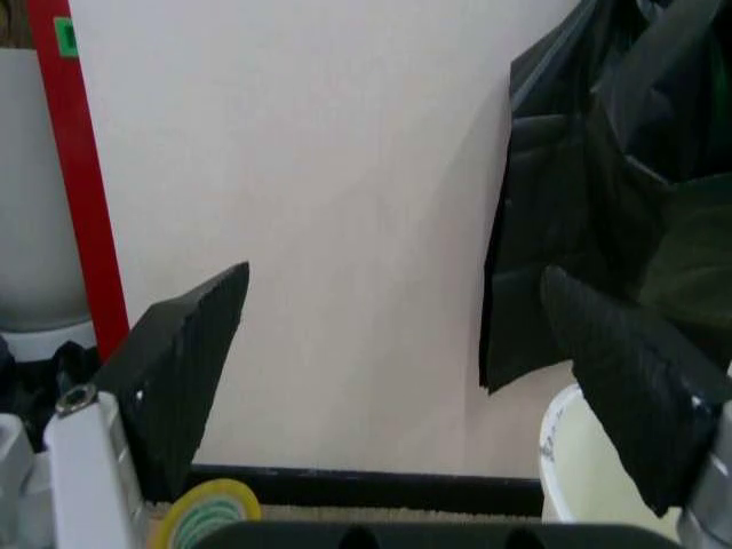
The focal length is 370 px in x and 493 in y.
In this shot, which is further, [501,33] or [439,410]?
[439,410]

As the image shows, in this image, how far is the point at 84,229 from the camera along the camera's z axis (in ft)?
2.00

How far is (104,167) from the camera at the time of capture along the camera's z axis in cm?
43.6

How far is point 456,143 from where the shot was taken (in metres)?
0.42

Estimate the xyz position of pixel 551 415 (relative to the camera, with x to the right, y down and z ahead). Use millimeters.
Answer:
(165, 92, 331)

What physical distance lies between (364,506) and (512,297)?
1.109 feet

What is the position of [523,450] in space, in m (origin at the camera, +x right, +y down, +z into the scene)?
(0.229, 0.189, 0.544)

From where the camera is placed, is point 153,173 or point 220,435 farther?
point 220,435

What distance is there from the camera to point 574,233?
1.337ft

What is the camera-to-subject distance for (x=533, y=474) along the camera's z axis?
55.9 cm

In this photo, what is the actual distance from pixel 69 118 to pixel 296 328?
44.3 centimetres

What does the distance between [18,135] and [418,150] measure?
67.2cm

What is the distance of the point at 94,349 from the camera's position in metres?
0.72

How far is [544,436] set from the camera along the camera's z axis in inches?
12.24

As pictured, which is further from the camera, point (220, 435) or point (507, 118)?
point (220, 435)

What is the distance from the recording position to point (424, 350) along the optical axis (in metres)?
0.50

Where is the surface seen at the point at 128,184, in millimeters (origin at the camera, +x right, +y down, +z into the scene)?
(-292, -86, 441)

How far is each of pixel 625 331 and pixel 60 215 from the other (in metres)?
0.85

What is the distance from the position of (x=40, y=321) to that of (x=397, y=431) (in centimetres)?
72.0

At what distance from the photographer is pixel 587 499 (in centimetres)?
36.1

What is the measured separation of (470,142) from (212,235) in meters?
0.32
